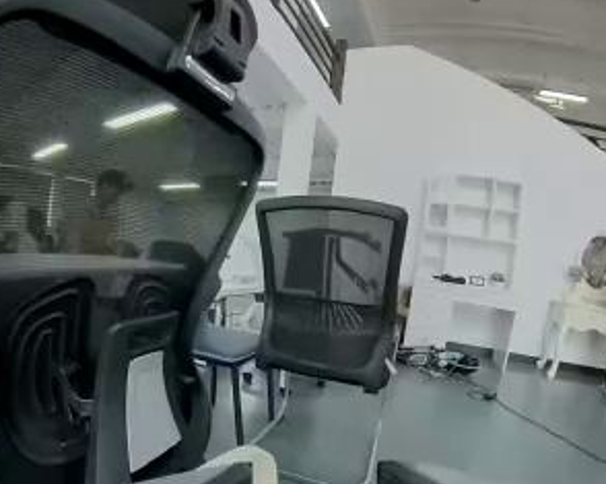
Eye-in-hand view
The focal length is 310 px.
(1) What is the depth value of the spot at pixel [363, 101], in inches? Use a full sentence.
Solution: From the viewpoint of this photo, the spot at pixel [363, 101] is 151.6 in away.
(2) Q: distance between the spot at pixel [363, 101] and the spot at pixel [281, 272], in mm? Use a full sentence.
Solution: From the spot at pixel [363, 101] to the spot at pixel [281, 272] it is 3450 mm.
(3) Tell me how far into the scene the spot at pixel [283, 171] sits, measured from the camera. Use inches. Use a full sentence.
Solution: Relative to the camera, the spot at pixel [283, 171] sits at a depth of 123.1 in.
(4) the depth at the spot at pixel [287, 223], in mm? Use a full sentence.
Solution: Looking through the camera, the spot at pixel [287, 223] is about 1003 mm away.
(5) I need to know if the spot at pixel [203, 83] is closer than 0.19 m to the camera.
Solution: No.
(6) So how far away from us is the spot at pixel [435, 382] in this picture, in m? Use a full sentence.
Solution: The spot at pixel [435, 382] appears at a camera distance of 2.083 m.
